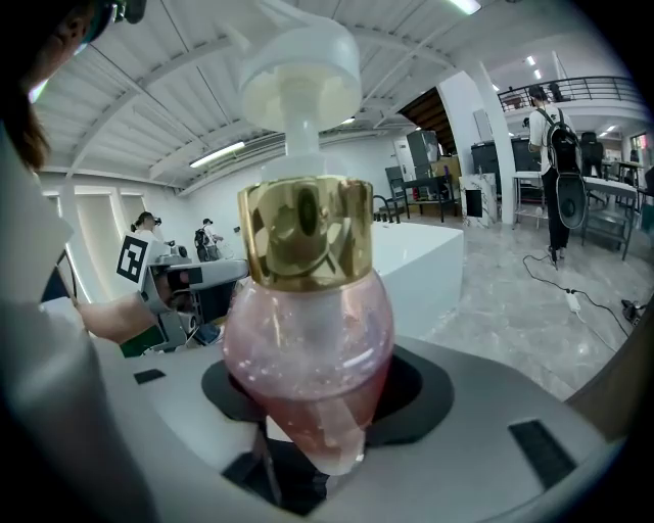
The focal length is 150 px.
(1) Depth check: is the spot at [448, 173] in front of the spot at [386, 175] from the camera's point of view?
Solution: Yes.
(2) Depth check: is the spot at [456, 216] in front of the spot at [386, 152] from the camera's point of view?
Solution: Yes.
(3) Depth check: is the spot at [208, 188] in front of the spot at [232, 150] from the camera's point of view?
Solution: No.
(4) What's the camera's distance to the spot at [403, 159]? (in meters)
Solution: 4.58 metres.
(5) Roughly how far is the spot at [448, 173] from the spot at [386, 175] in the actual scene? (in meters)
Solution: 2.58 metres.
